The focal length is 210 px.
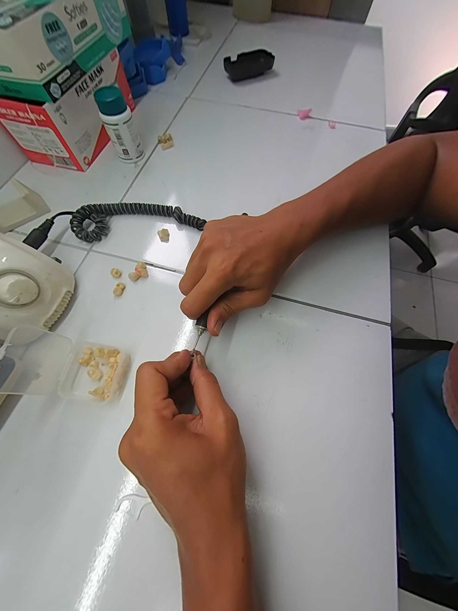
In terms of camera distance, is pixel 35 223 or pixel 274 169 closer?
pixel 35 223

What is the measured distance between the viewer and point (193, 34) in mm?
533

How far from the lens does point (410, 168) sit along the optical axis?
245 millimetres

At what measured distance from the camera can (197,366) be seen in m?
0.20

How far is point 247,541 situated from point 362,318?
0.24m

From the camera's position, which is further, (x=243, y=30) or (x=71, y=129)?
(x=243, y=30)

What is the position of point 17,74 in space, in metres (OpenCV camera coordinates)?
(-0.251, -0.274, 0.250)

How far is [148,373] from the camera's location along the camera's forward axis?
0.535 feet

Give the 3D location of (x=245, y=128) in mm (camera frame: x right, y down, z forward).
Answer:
(38, -417, 498)

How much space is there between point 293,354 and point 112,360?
0.20 m

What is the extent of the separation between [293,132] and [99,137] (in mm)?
382

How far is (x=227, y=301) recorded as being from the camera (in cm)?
21.9

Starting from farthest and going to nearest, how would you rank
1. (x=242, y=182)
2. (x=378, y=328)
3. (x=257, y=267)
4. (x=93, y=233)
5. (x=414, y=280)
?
(x=414, y=280)
(x=242, y=182)
(x=93, y=233)
(x=378, y=328)
(x=257, y=267)

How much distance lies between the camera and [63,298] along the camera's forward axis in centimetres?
24.3

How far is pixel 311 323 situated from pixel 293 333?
0.03 meters

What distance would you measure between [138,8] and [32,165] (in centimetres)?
41.8

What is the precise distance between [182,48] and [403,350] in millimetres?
889

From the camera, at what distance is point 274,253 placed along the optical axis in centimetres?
20.6

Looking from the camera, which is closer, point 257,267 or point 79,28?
point 257,267

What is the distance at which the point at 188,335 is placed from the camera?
0.25m

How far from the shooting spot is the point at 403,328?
1.659ft

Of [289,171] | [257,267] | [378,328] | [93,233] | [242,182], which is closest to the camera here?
[257,267]

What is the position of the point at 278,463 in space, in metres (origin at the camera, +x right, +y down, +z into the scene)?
(0.047, 0.150, 0.201)
